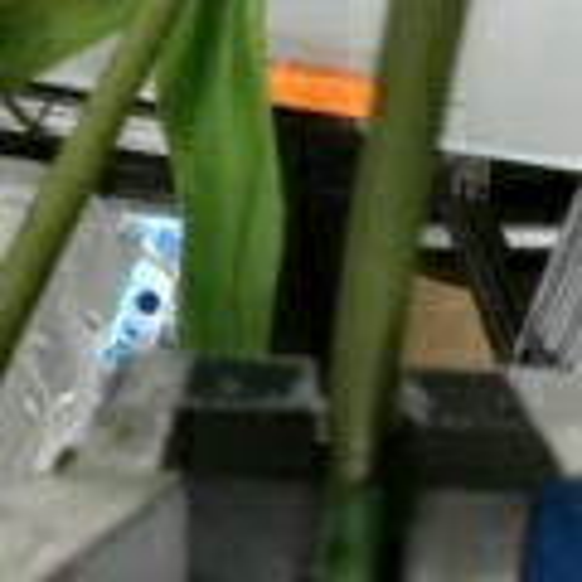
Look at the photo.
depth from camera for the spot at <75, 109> approximately 114.1 cm
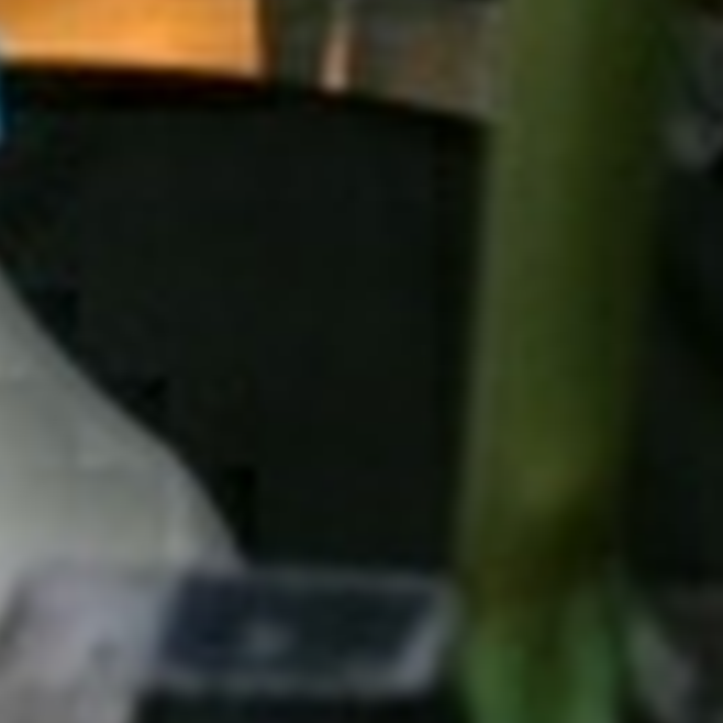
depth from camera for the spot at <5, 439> approximately 26.0 cm
